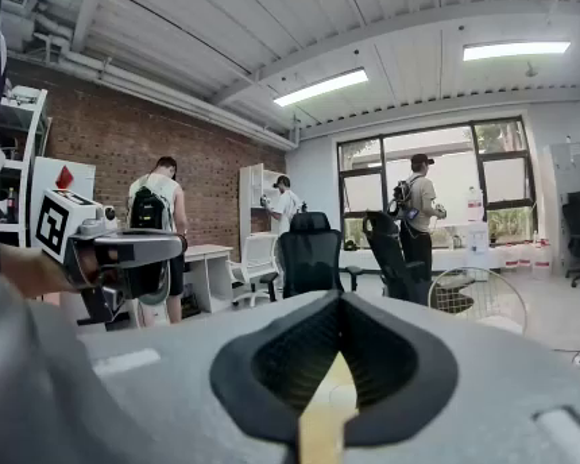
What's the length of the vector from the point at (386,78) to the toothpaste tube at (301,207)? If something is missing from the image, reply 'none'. none
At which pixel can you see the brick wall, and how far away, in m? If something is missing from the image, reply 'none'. (158,143), 2.54 m
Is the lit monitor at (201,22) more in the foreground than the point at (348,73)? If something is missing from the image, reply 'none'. none
